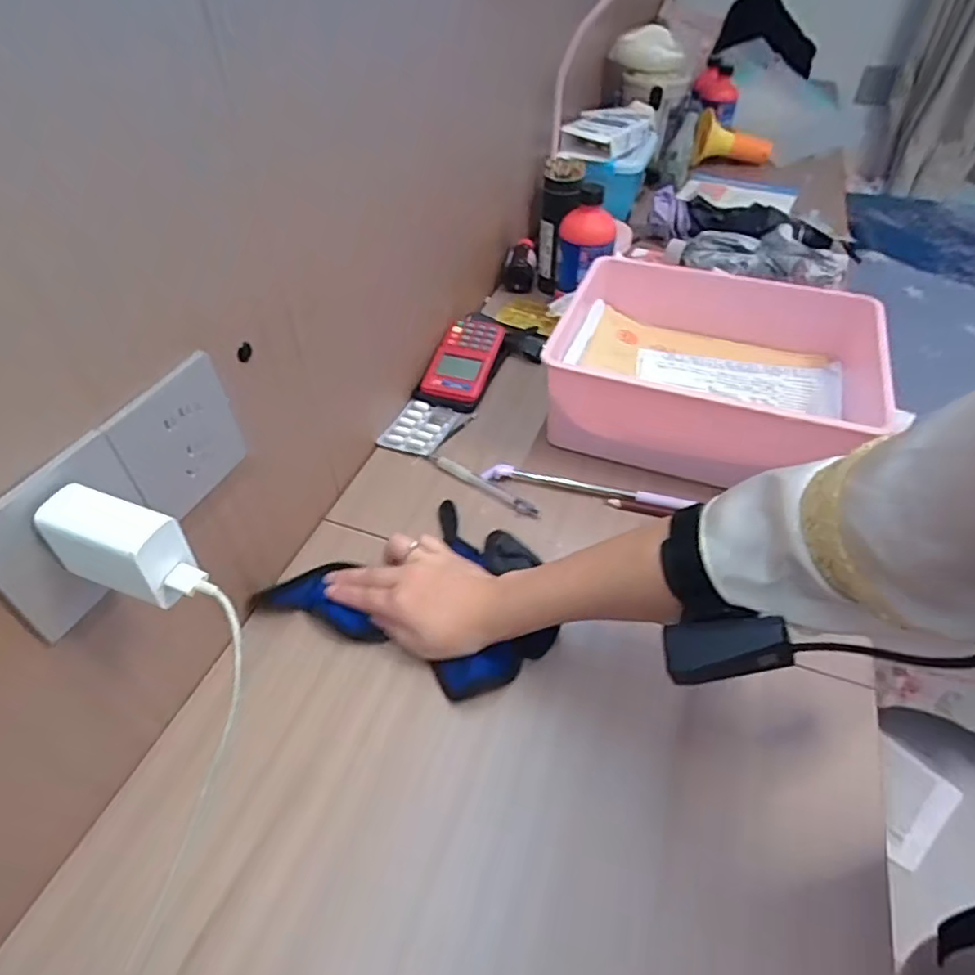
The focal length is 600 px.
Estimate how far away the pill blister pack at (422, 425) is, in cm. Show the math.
Edge pixels: (376, 444), (468, 416)
Actual size parallel to the image plane ≈ 10.7 cm
Apparent size = sqrt((468 - 376)^2 + (444 - 416)^2) = 96 px
Depth = focal length * actual size / apparent size = 600 * 10.7 / 96 = 66.9 cm
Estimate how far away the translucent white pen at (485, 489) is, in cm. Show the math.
Edge pixels: (430, 457), (539, 516)
Actual size parallel to the image plane ≈ 12.5 cm
Apparent size = sqrt((539 - 430)^2 + (516 - 457)^2) = 124 px
Depth = focal length * actual size / apparent size = 600 * 12.5 / 124 = 60.5 cm
